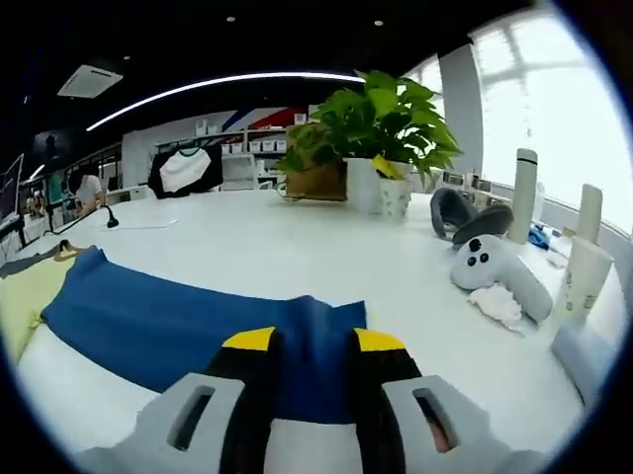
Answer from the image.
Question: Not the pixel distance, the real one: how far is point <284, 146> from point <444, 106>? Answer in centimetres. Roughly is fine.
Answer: around 357 centimetres

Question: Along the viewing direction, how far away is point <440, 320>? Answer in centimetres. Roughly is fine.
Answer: around 13 centimetres

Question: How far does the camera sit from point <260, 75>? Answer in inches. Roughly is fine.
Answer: around 106 inches

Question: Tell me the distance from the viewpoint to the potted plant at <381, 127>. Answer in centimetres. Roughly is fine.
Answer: around 38 centimetres

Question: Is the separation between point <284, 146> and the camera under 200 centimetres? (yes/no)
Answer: no

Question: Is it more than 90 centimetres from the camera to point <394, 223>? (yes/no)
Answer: no

